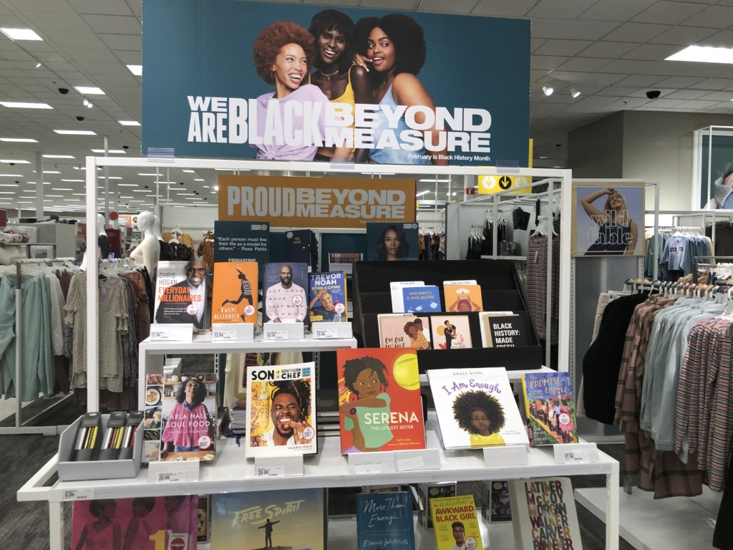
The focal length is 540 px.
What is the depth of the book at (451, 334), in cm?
200.8
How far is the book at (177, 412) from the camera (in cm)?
169.8
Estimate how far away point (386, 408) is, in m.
1.812
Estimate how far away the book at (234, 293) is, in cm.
195.6
